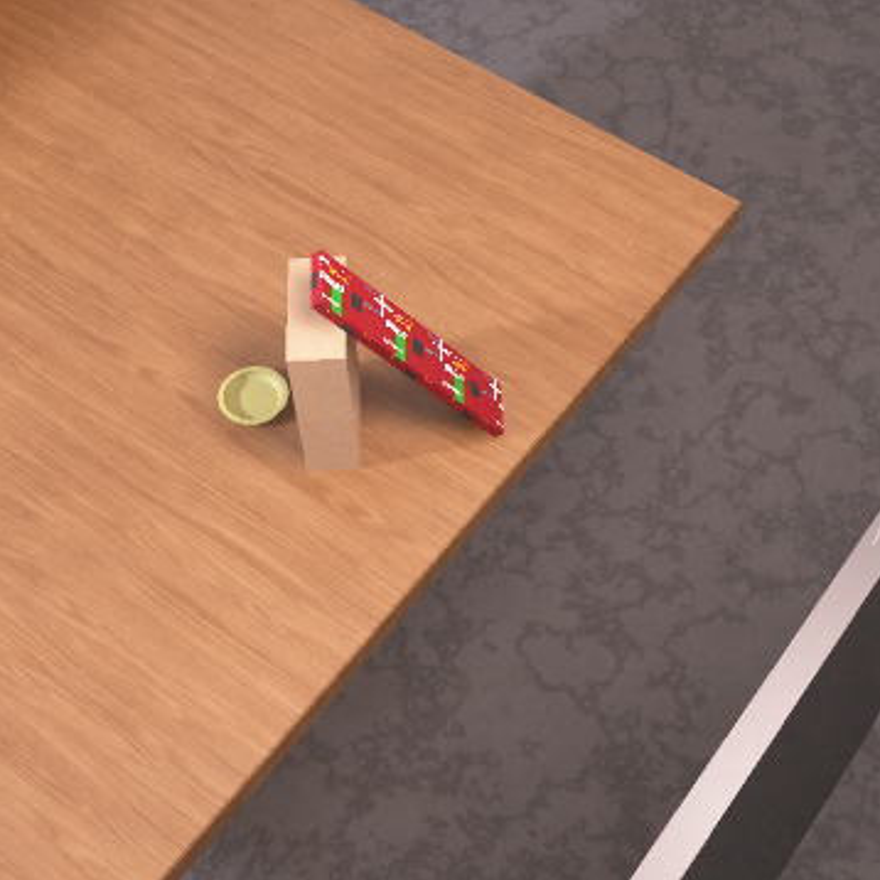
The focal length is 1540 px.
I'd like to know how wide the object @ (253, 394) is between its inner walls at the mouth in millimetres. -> 48
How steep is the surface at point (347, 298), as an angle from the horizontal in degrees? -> 54
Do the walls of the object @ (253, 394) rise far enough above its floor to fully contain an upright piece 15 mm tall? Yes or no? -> No.
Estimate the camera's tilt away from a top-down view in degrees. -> 33
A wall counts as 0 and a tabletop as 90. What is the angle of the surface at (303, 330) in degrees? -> 90
